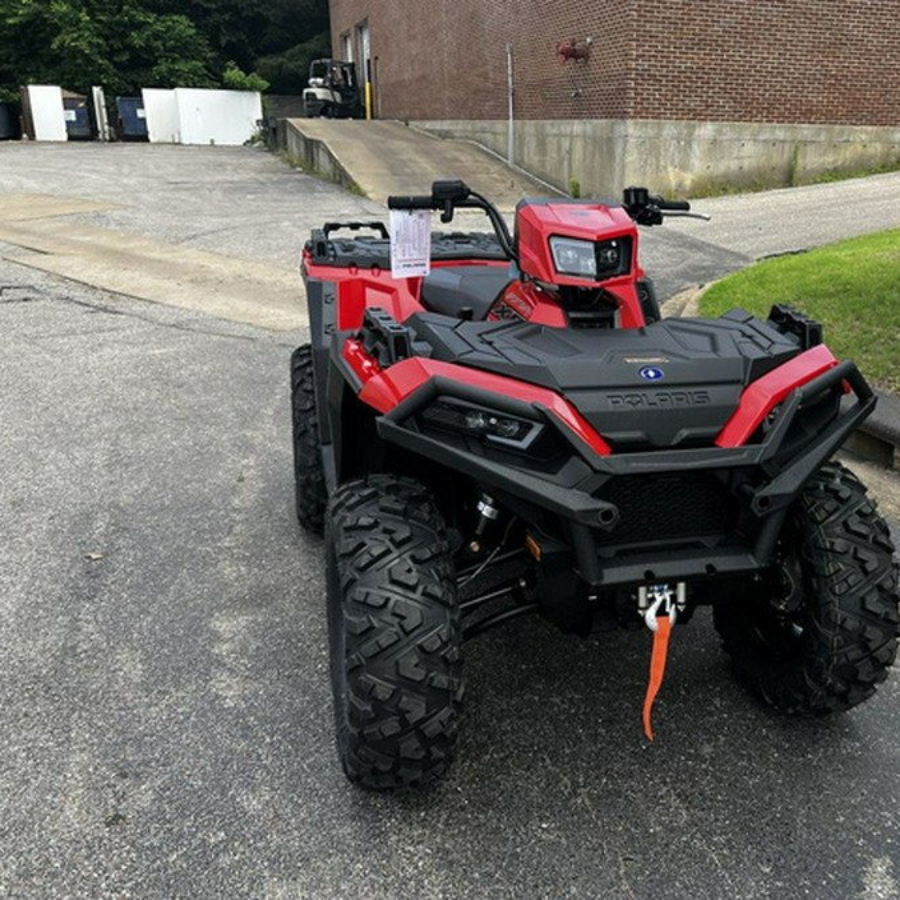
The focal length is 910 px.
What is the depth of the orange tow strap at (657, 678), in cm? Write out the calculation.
Opposite edges: (664, 615), (648, 740)
Real size ≈ 31.2 cm
Apparent size = √((664 - 648)² + (740 - 615)²) = 126 px
Distance = focal length × real size / apparent size = 910 × 31.2 / 126 = 225.3 cm
